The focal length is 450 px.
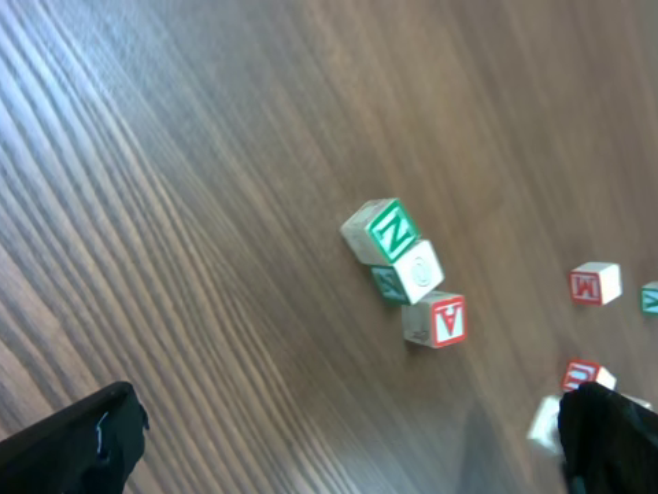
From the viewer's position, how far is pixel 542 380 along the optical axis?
379 mm

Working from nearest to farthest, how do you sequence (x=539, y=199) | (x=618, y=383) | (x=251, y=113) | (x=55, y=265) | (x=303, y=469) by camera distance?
(x=55, y=265)
(x=251, y=113)
(x=303, y=469)
(x=539, y=199)
(x=618, y=383)

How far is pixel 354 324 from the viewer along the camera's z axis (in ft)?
0.93

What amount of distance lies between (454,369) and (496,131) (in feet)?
0.62

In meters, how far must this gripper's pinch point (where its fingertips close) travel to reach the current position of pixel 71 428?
0.05

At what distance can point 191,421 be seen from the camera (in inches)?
9.33

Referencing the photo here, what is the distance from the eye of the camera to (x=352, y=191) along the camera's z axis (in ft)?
0.92

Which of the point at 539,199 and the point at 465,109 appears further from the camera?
the point at 539,199

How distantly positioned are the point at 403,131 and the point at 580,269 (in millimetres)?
222

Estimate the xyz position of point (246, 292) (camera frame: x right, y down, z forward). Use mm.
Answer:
(-45, 25, 250)

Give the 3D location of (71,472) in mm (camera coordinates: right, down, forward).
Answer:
(-44, 39, 78)

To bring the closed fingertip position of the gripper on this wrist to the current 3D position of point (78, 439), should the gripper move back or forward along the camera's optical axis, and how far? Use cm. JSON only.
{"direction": "back", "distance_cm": 1.7}

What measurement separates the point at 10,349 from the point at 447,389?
0.27 meters

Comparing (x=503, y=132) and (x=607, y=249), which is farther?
(x=607, y=249)

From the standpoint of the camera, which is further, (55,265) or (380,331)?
(380,331)

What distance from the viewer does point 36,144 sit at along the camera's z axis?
0.20 m

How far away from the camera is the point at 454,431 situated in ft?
1.08

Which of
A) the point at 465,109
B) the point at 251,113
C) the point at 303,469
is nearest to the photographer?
the point at 251,113

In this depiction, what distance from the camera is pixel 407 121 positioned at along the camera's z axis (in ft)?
0.99

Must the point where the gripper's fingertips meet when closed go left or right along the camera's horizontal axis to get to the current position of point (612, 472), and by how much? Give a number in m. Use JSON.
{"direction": "right", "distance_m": 0.048}

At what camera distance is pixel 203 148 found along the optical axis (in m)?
0.24

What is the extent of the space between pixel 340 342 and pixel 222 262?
3.53 inches

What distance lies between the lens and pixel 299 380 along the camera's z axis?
0.872 feet

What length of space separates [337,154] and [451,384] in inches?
7.42

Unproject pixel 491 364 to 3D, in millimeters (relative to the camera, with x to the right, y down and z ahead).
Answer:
(130, 93, 346)

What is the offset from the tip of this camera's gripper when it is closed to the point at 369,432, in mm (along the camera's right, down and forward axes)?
(22, 88, 196)

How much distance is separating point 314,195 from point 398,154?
7.0 cm
